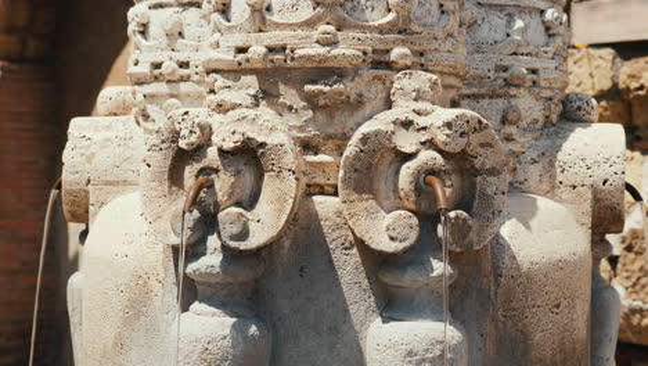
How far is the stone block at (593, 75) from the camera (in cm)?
627.0
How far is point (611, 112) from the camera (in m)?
6.211
